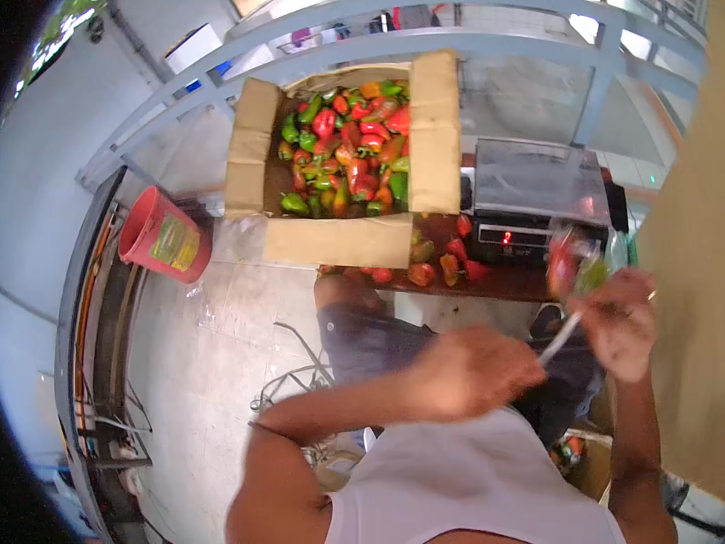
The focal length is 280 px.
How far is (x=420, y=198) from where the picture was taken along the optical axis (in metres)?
0.43

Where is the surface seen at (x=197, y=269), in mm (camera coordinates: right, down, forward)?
(-1124, 0, 1651)

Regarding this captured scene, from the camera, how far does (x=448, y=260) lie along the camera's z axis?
2.040 feet

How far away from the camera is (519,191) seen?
54.5 cm

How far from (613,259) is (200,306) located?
77.12 inches

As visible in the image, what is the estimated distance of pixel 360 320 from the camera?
58.8cm

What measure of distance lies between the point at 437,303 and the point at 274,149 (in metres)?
0.82

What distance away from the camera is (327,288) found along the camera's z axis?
654 millimetres

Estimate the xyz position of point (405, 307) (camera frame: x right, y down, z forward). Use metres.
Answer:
(0.168, 0.141, 1.092)

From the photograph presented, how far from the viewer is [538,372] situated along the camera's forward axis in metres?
0.19

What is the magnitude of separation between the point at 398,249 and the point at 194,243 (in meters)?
1.58

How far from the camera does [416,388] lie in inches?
8.97

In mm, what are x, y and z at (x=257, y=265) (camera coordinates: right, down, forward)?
(-586, -29, 1474)

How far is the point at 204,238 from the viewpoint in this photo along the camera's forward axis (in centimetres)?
160.5

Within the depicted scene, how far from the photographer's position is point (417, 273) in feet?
2.11

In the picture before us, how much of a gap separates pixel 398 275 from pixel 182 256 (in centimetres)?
147.7
